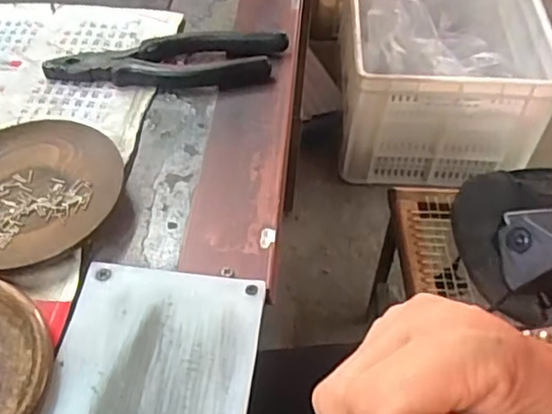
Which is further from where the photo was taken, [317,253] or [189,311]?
[317,253]

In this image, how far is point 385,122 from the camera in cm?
118.1

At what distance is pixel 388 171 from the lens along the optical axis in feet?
4.16

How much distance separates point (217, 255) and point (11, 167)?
0.482ft

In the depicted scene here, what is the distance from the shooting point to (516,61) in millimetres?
1205

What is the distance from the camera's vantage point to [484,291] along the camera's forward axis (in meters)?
0.75

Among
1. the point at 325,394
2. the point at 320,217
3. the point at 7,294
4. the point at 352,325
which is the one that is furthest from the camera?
the point at 320,217

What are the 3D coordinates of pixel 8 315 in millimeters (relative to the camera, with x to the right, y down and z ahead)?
(-133, 54, 294)

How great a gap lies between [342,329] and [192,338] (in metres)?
0.80

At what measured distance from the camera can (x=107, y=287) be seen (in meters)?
0.31

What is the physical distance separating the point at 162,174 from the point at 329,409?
0.689 ft

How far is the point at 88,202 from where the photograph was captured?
351 mm

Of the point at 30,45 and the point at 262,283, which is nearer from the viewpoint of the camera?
the point at 262,283

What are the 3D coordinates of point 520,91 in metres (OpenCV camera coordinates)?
(0.402, -0.191, 1.113)

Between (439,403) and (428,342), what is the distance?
1.9 centimetres

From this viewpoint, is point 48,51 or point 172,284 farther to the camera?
point 48,51

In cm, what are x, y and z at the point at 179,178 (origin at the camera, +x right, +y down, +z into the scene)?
(-5.9, -1.7, 37.8)

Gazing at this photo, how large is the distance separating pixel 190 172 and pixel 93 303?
11.0 cm

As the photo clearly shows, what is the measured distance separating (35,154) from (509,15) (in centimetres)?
109.5

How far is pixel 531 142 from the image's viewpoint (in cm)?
120.8

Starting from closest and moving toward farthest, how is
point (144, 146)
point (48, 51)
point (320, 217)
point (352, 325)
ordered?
point (144, 146) < point (48, 51) < point (352, 325) < point (320, 217)

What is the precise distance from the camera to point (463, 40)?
4.114ft

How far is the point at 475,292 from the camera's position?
0.76 metres
